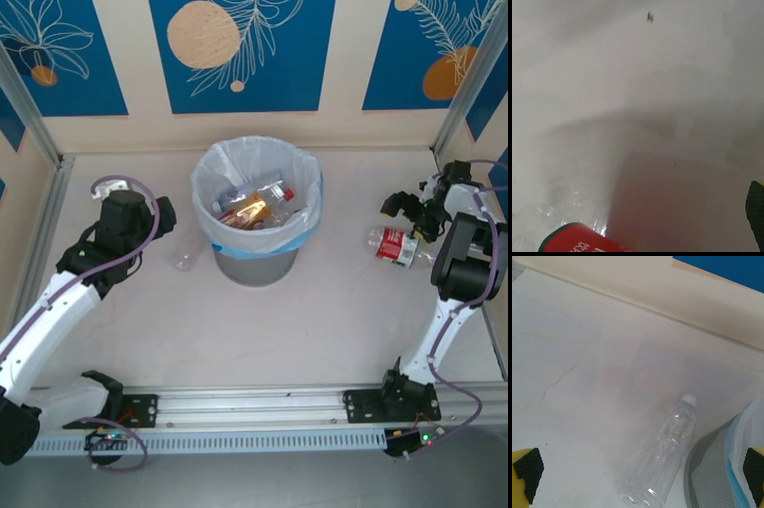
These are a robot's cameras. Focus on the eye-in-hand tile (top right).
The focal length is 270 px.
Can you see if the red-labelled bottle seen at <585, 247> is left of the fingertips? Yes.
